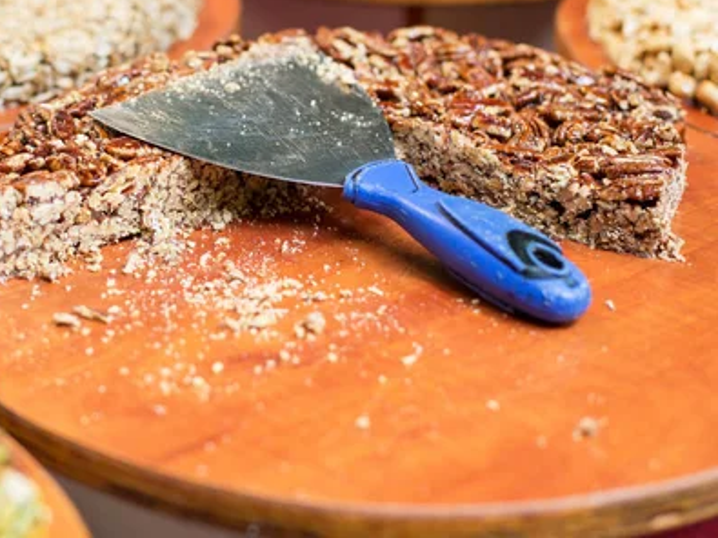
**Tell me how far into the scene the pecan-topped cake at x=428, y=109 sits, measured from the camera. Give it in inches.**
38.1 inches

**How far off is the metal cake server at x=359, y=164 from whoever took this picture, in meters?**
0.934 meters

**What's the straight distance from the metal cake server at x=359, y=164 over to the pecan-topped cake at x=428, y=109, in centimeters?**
5.7 centimeters

